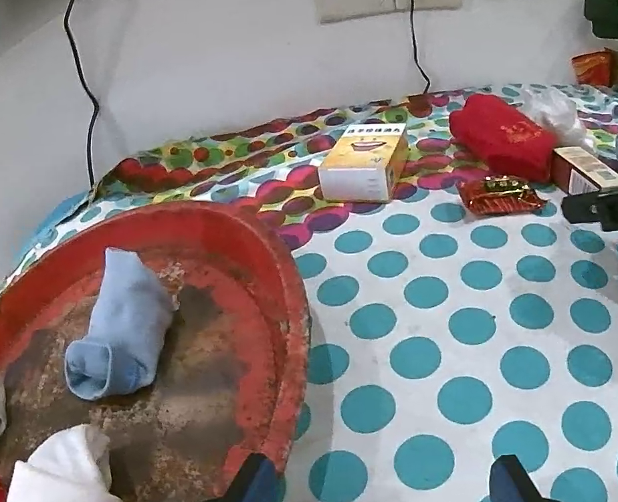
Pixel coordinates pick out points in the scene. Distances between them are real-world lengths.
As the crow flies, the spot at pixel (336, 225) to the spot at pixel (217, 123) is twenty-four centimetres.
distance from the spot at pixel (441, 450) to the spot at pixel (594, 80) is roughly sixty centimetres
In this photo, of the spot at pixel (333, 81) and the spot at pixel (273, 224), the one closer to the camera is the spot at pixel (273, 224).
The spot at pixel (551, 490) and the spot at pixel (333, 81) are forty-five centimetres apart.
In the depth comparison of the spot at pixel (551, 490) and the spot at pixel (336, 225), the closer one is the spot at pixel (551, 490).
